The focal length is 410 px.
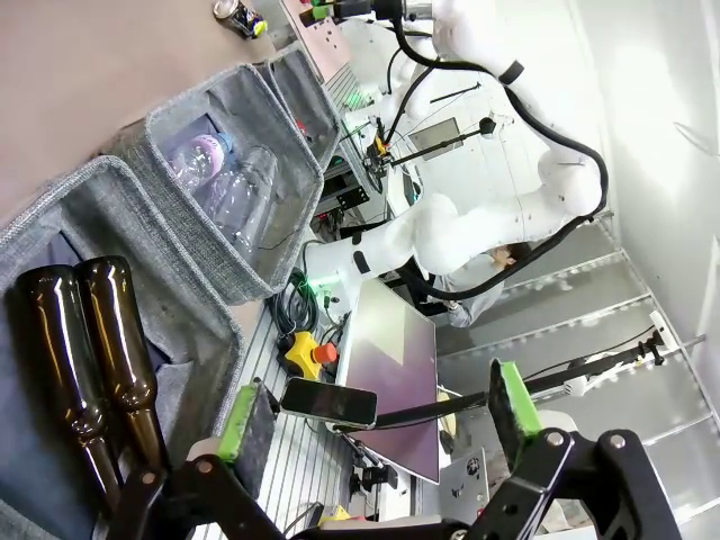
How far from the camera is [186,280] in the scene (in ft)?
1.116

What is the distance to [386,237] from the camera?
3.033ft

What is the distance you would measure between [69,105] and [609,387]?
2.974m

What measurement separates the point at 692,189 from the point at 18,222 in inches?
111.62

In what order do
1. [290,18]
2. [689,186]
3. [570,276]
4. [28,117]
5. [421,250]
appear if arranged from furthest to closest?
[570,276], [689,186], [290,18], [421,250], [28,117]

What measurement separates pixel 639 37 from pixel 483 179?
1856 mm

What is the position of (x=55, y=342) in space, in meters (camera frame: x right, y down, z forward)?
(-0.206, 0.044, 0.219)

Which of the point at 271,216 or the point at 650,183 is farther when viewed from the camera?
the point at 650,183

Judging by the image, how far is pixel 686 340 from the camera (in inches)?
87.98

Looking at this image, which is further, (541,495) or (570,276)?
(570,276)

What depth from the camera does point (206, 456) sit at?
0.321 ft

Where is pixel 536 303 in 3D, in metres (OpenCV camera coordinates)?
(1.455, 0.219, 3.165)

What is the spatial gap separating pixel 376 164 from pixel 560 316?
196.1cm

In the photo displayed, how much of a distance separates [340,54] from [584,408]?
2.698m

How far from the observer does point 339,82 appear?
202.8 centimetres

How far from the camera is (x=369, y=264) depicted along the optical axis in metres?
0.940

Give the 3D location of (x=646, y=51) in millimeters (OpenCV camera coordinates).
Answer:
(1775, -1400, 1795)

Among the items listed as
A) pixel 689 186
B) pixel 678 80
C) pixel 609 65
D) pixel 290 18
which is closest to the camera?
pixel 290 18

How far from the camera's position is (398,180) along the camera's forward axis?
2327mm

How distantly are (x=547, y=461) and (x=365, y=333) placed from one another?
3.291 ft

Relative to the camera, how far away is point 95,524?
22.4 centimetres

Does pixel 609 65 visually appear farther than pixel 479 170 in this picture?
No

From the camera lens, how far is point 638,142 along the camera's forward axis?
234.3 centimetres
